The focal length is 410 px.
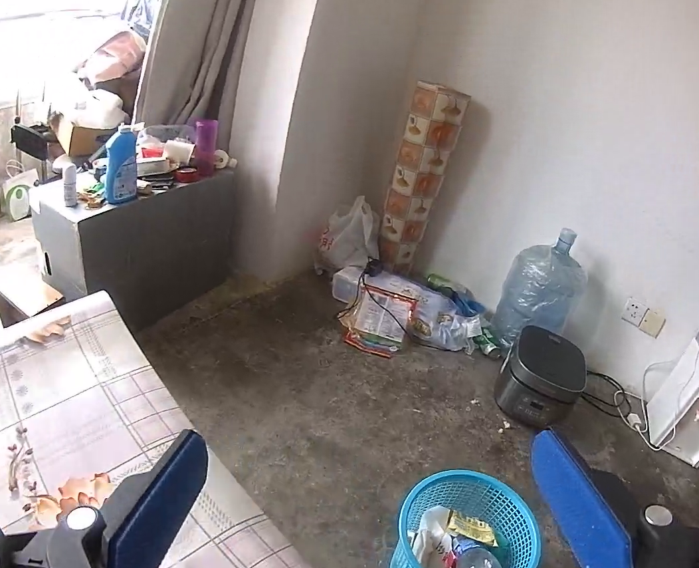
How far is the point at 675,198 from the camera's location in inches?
42.28

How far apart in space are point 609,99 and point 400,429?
51.11 inches

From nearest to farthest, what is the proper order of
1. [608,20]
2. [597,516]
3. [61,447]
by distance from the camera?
1. [597,516]
2. [61,447]
3. [608,20]

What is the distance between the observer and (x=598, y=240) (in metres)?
1.290

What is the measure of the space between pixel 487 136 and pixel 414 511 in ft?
4.333

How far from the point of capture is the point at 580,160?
125.0cm

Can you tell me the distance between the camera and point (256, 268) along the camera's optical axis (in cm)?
145.7

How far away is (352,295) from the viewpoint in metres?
1.413

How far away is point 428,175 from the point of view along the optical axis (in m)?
1.439

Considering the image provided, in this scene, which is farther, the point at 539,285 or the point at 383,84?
the point at 383,84

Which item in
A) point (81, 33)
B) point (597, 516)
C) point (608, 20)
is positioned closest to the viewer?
point (597, 516)

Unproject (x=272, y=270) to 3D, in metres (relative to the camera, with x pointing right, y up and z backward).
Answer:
(-0.274, 0.051, -1.451)

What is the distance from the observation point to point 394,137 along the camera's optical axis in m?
1.639

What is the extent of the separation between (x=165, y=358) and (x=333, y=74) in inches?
39.74

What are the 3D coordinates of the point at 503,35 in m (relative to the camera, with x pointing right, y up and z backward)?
(0.558, 0.950, -1.257)

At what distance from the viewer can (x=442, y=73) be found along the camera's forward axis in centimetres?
144.6

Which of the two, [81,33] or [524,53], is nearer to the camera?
[524,53]

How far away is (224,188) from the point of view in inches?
48.60

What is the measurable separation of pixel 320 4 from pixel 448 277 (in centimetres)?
118.2

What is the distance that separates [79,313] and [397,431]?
811mm

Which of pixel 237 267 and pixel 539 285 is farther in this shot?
pixel 237 267

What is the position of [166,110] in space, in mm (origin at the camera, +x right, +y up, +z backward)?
(-633, 609, -1226)

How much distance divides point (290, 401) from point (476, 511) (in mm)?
547
